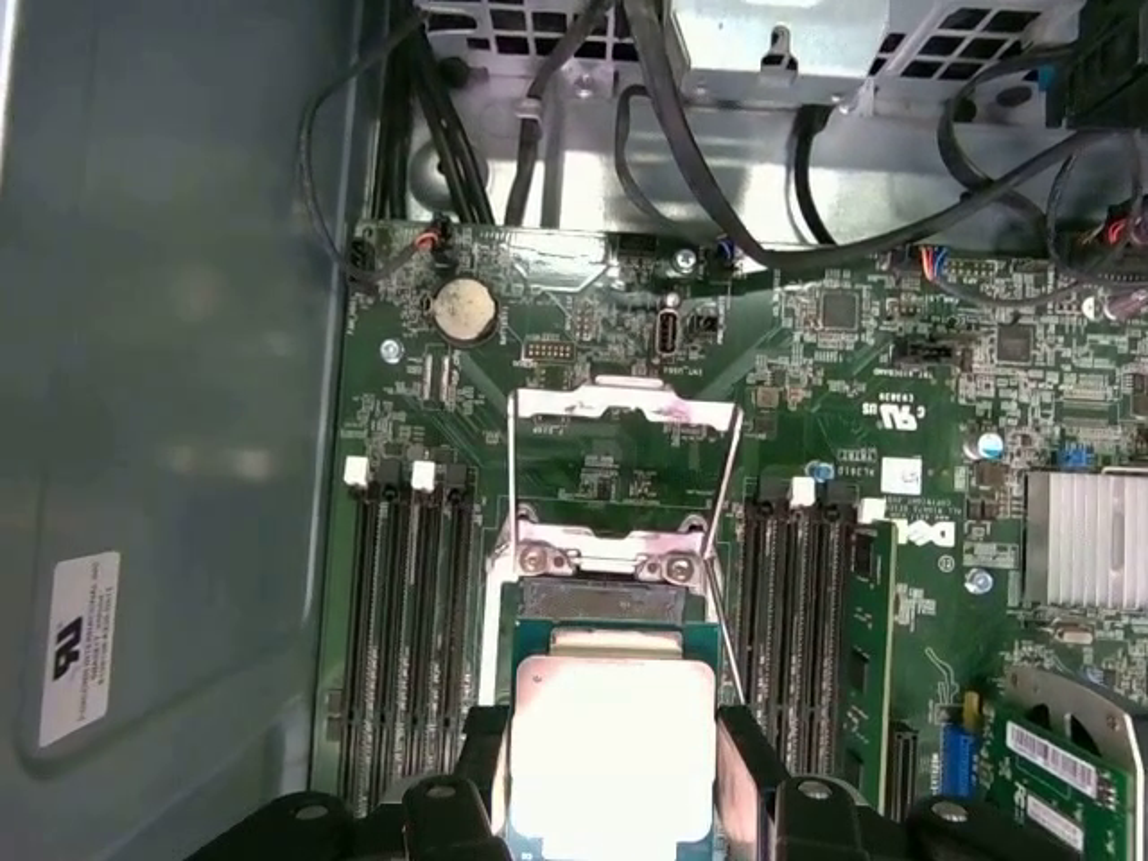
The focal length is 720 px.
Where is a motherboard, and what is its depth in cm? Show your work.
Location: (879, 521)
Edges: (329, 515), (1070, 549)
Apparent span = √((1070 − 329)² + (549 − 515)²) = 742 px
Actual span ≈ 23.3 cm
Depth = focal length × actual span / apparent span = 720 × 23.3 / 742 = 22.6 cm
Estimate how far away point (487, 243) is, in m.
0.24
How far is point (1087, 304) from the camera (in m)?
0.23
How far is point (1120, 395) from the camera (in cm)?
23.1
